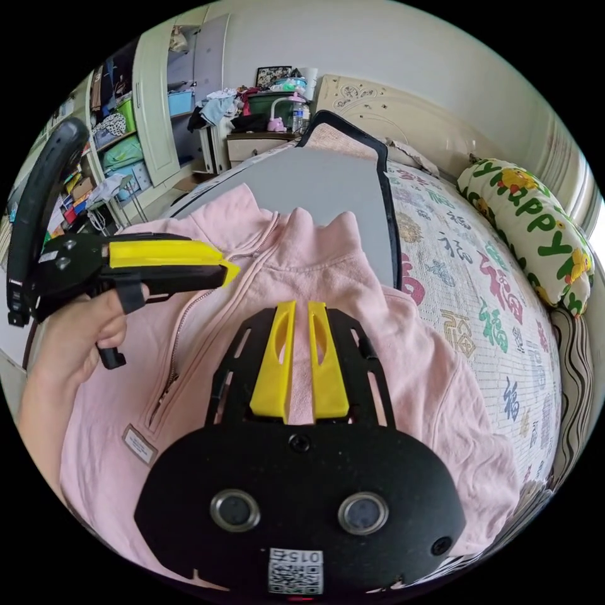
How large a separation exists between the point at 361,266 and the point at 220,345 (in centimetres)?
18.4

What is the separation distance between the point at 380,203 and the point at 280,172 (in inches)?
13.45

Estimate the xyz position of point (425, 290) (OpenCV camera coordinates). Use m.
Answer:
(0.217, -0.029, 0.271)

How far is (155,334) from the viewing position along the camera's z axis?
0.17 metres

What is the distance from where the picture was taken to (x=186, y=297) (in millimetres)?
190

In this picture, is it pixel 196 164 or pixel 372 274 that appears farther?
pixel 196 164

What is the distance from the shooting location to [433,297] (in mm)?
264

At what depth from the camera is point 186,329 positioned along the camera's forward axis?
0.17 meters

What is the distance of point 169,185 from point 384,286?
2497 millimetres

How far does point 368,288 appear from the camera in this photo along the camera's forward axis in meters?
0.20

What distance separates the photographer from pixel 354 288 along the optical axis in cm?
19.9

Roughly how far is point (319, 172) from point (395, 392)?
662 millimetres

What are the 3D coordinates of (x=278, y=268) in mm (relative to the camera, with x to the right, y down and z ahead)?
(-32, -49, 223)

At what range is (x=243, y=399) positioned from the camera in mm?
61

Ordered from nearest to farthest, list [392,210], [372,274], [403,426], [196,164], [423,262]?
[403,426] < [372,274] < [423,262] < [392,210] < [196,164]

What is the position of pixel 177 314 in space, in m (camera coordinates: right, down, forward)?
(-0.152, 0.009, 0.181)

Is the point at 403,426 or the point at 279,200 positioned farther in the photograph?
the point at 279,200

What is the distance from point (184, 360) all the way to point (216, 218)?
0.22m

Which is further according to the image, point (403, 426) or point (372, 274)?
point (372, 274)

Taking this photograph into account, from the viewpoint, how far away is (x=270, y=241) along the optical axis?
0.819 ft

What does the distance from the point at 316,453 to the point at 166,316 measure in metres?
0.23

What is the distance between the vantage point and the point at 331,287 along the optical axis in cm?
20.3

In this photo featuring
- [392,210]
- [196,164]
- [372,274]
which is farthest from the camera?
[196,164]
